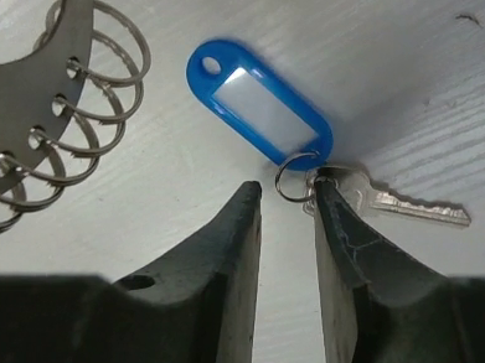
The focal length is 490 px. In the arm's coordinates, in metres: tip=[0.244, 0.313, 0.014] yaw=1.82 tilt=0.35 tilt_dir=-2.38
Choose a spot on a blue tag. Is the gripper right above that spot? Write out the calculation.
Blue tag: pixel (228, 78)
Spot straight below the gripper: (290, 181)
Error right in the image ≈ -0.018 m
Error up in the image ≈ 0.035 m
Image right, in the arm's axes = (cos(yaw), sin(yaw)) = (cos(1.82), sin(1.82)) = (-0.247, 0.969)
Image up, in the arm's axes = (-sin(yaw), cos(yaw)) = (-0.969, -0.247)
Move = error right * image right + error up * image up = -0.018 * (-0.247, 0.969) + 0.035 * (-0.969, -0.247) = (-0.029, -0.026) m
New position = tip + move = (0.244, 0.313) + (-0.029, -0.026) = (0.215, 0.287) m
Distance to move = sqrt((-0.029)^2 + (-0.026)^2) = 0.039 m
Lined up (within 0.02 m)? 0.039 >= 0.02, so no
